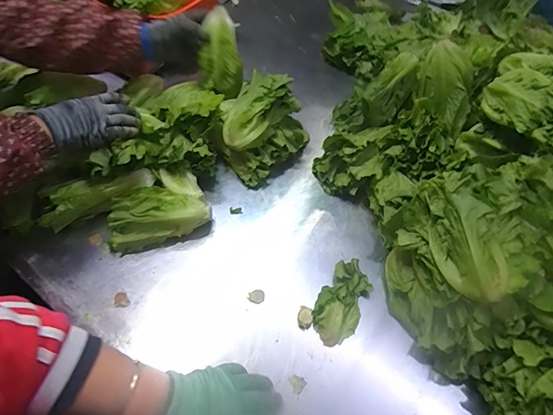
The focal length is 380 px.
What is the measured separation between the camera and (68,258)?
1.915 feet

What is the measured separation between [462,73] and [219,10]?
45.8 centimetres

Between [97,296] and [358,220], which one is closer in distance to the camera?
[97,296]

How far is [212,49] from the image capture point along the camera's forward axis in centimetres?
71.8

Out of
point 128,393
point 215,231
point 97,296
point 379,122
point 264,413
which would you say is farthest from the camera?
point 379,122

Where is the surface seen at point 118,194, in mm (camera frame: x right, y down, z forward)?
(-255, -22, 609)

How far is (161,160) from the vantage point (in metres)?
0.612

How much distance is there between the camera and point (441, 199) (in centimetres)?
50.6

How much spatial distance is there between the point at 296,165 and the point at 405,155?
201mm

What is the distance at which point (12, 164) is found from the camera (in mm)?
490

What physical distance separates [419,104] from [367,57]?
0.250m

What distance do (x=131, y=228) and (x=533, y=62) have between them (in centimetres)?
70.6

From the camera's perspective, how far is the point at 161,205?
0.592 meters

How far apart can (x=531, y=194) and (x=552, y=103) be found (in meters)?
0.121

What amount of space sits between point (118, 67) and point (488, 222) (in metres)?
0.671

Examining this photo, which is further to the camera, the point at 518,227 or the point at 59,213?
the point at 59,213

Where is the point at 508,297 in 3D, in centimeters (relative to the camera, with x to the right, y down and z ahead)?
(28.8, 11.1, 46.6)

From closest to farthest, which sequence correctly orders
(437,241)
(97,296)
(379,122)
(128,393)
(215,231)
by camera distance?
1. (128,393)
2. (437,241)
3. (97,296)
4. (215,231)
5. (379,122)

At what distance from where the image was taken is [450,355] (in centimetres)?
47.6

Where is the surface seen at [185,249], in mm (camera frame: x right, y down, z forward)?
(-146, 68, 602)

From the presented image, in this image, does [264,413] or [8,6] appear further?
[8,6]

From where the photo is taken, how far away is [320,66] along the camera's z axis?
3.039ft

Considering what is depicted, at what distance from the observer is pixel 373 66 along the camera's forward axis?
775mm
